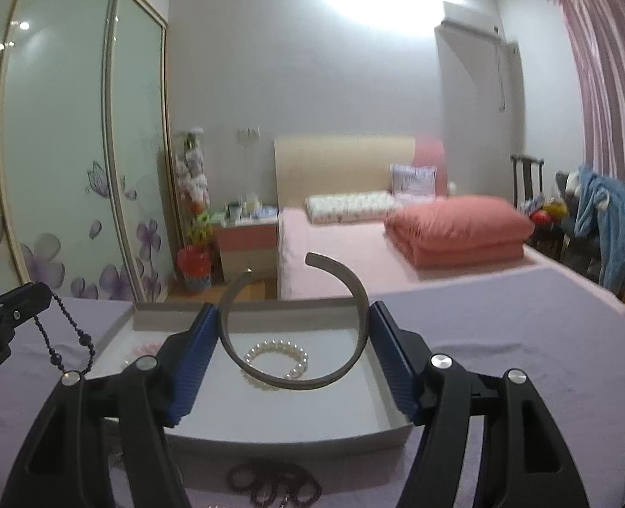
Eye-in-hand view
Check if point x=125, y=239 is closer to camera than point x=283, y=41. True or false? true
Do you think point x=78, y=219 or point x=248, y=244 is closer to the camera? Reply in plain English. Closer: point x=78, y=219
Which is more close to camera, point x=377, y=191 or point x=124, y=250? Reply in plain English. That would be point x=124, y=250.
